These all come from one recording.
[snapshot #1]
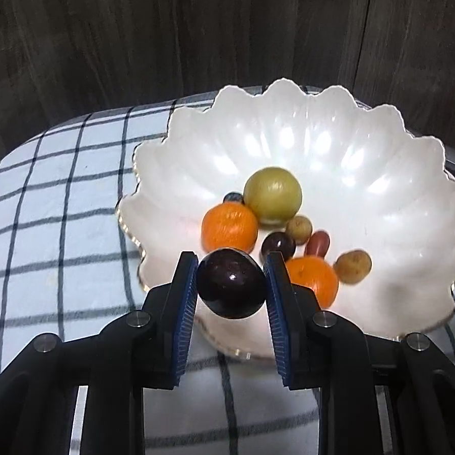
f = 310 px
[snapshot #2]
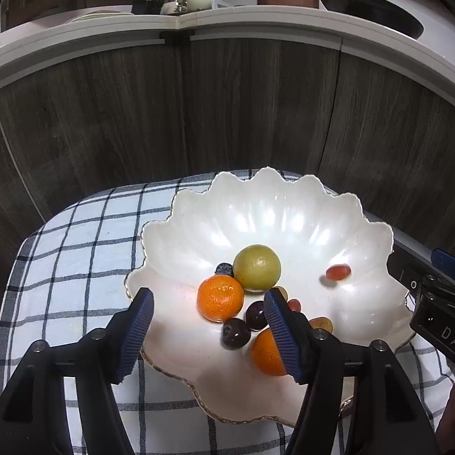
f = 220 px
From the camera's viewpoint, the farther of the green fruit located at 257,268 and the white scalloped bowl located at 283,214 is the white scalloped bowl.
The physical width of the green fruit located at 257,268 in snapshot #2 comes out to 47mm.
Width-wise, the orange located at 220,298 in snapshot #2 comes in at 44mm.
